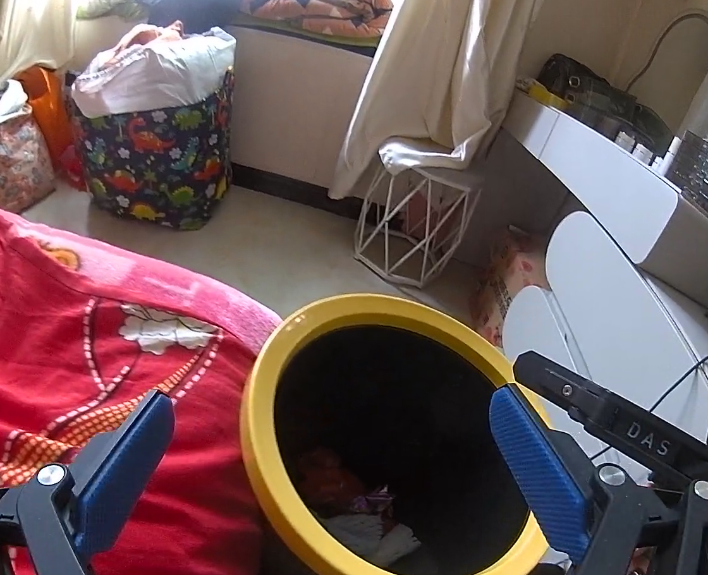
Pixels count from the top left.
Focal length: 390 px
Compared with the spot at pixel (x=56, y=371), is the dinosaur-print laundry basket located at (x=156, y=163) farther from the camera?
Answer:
yes
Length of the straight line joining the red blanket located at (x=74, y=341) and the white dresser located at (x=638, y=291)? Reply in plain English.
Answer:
Measured point to point, the red blanket located at (x=74, y=341) and the white dresser located at (x=638, y=291) are 0.690 m apart.
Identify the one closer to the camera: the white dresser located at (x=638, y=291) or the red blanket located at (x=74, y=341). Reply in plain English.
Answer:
Comparing the white dresser located at (x=638, y=291) and the red blanket located at (x=74, y=341), the smaller distance from the camera belongs to the red blanket.
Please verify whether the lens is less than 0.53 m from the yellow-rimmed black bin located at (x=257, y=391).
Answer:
yes
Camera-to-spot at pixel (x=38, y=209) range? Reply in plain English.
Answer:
The depth at the spot at pixel (x=38, y=209) is 1.032 m.
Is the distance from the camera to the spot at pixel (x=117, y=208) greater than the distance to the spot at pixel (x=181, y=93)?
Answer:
yes
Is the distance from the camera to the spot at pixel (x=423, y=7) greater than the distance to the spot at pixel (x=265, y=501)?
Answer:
yes
